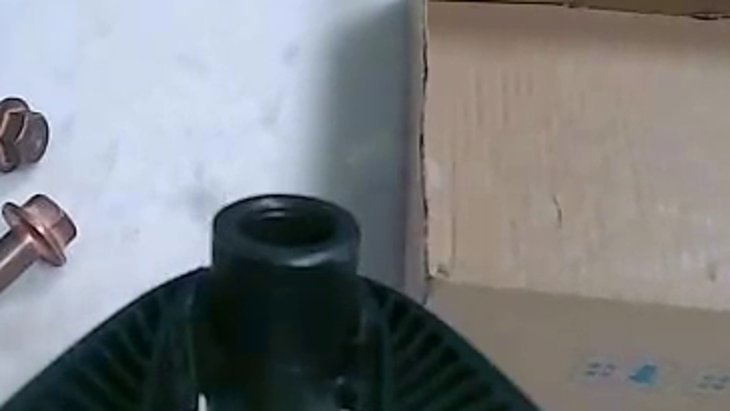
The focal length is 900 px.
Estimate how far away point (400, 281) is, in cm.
21.8
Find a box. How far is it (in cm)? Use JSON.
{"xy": [604, 371], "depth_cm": 17.5}
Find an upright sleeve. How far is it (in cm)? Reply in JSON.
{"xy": [281, 379], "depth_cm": 11.9}
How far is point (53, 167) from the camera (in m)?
0.24
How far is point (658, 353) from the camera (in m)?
0.17
